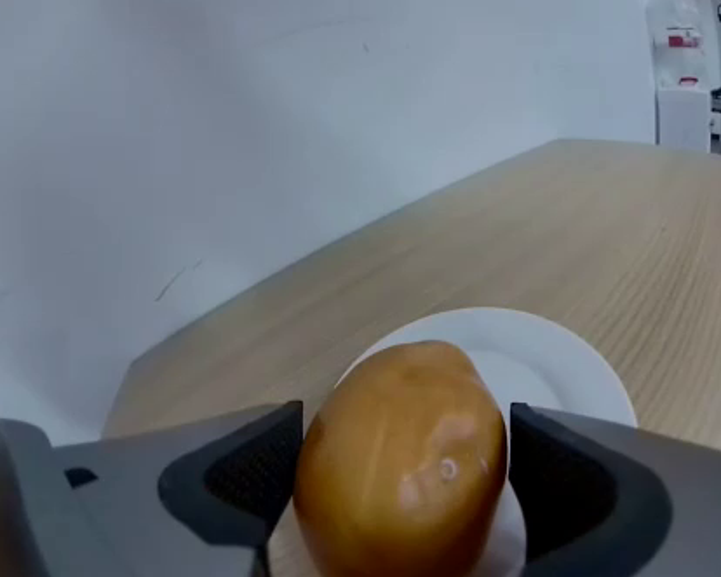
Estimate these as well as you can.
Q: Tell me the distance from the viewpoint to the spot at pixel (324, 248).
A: It's about 0.378 meters away.
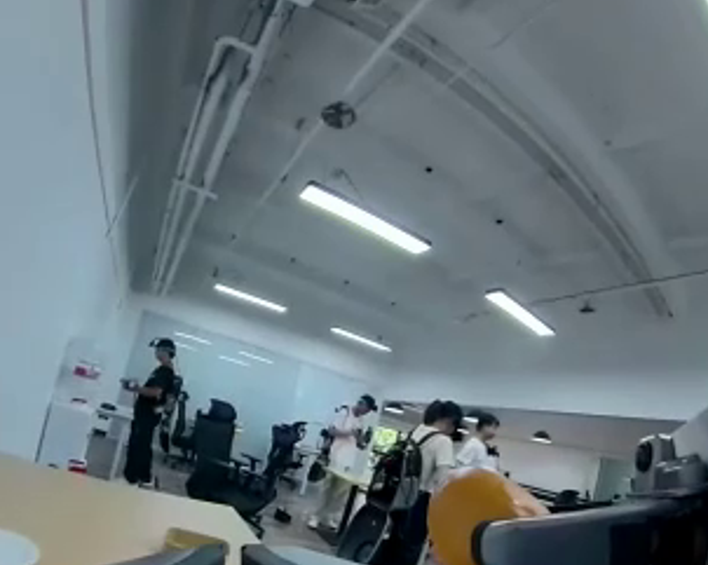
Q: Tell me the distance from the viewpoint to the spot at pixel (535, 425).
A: It's about 5.190 meters away.
